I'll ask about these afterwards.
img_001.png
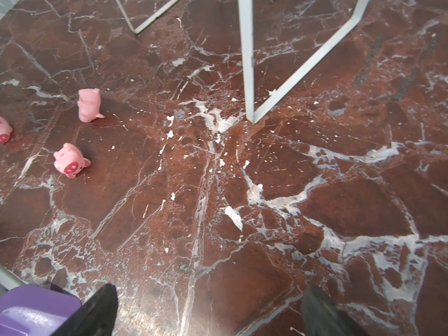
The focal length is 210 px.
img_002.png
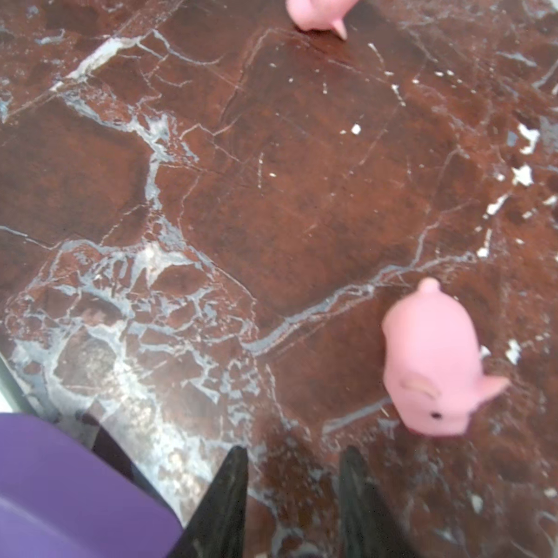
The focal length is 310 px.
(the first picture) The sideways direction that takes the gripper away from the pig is right.
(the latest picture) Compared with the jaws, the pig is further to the right in the image.
